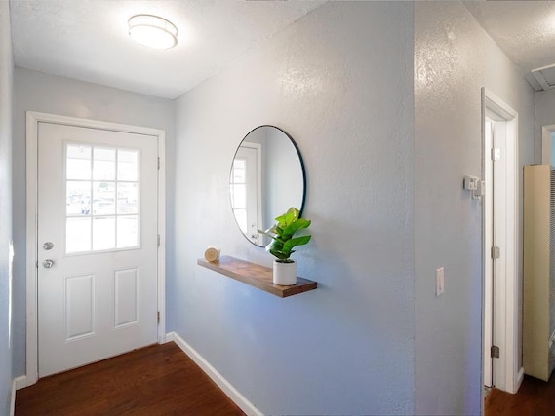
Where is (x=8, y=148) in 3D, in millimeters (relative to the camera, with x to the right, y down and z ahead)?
(-1331, -294, 1487)

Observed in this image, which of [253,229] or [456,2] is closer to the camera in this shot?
[456,2]

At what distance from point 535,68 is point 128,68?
2.92m

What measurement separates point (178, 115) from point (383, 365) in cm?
263

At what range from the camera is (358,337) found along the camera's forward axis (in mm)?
1308

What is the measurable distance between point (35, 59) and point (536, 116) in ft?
12.8

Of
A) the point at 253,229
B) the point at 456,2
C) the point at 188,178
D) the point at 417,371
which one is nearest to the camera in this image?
the point at 417,371

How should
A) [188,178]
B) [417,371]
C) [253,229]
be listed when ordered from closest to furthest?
[417,371] → [253,229] → [188,178]

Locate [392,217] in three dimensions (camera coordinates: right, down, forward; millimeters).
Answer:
(460, 39, 1194)

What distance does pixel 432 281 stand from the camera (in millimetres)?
1255

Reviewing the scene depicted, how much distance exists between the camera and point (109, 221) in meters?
2.57

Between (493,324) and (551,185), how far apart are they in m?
1.14

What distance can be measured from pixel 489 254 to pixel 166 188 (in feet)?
8.97

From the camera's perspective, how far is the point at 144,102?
2746 millimetres

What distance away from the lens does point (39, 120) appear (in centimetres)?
227

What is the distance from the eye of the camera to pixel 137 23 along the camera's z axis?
1572 millimetres

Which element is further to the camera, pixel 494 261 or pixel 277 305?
pixel 494 261

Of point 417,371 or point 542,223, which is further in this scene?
point 542,223

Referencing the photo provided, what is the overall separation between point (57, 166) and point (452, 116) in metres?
2.71

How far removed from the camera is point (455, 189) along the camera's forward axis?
142cm

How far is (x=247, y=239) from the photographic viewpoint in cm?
195

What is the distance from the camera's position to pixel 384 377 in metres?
1.22

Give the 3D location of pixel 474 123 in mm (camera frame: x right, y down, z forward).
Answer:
(1037, -447, 1572)
